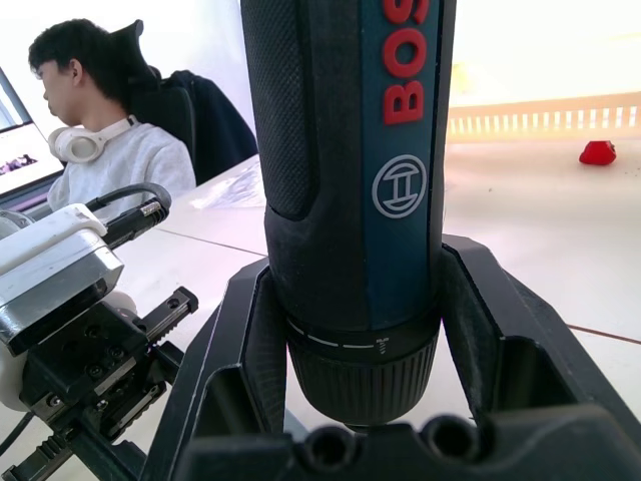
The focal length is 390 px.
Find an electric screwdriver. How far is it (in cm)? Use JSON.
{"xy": [351, 75], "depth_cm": 5.7}
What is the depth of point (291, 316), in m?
0.082
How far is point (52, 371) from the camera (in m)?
0.149
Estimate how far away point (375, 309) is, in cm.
7.4
